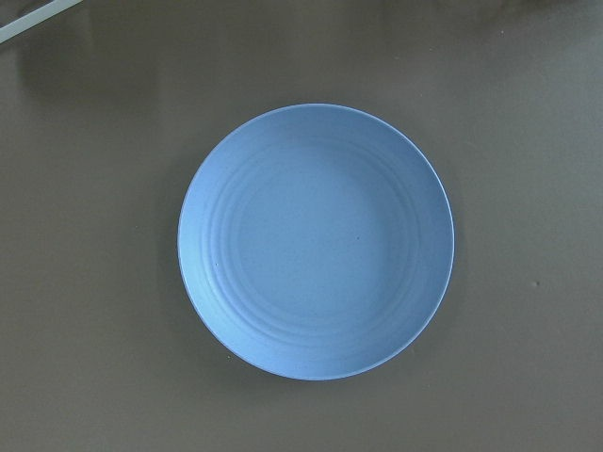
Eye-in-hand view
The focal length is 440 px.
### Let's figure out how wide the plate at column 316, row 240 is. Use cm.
22.8

